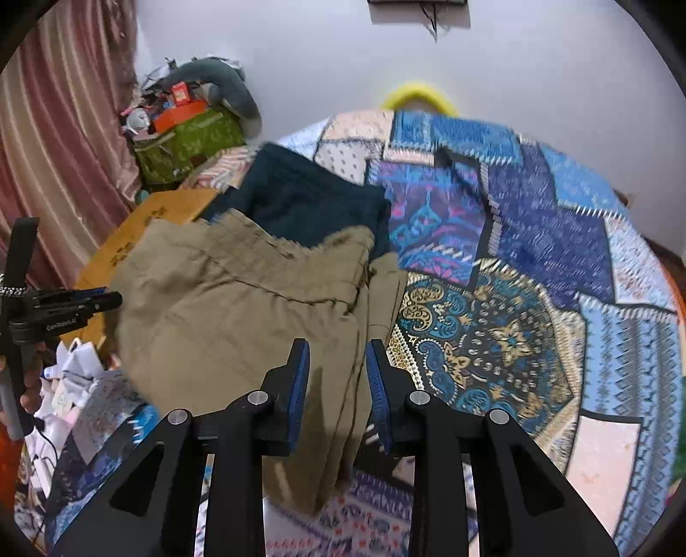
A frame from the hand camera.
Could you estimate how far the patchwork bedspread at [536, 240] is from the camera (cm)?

27.5 centimetres.

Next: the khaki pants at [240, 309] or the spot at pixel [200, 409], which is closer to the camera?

The spot at pixel [200, 409].

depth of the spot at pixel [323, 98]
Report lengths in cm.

108.1 centimetres.

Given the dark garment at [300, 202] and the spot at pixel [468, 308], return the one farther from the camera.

The dark garment at [300, 202].

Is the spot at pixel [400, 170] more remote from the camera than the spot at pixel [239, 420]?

Yes.

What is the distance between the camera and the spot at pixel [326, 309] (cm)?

17.9 centimetres.

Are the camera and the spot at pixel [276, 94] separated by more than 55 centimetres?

Yes.

